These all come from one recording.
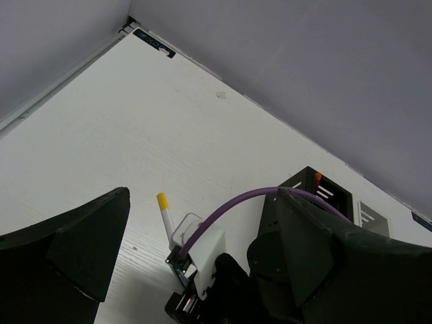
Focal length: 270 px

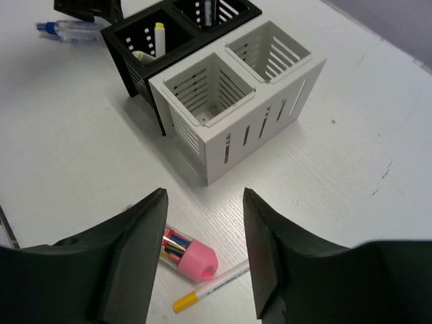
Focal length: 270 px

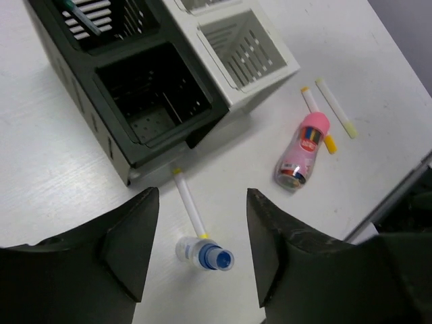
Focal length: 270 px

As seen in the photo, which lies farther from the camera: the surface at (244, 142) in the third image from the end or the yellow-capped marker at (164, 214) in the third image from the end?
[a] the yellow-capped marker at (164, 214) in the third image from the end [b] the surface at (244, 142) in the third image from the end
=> [b]
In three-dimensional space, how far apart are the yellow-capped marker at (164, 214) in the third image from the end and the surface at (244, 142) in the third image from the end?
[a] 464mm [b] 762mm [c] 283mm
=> [c]
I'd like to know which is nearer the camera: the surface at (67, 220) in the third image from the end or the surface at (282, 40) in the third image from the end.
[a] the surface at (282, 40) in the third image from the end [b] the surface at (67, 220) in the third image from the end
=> [b]
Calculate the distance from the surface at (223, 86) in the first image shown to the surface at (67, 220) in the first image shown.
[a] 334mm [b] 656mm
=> [b]
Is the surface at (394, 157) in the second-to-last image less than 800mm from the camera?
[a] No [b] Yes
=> [b]
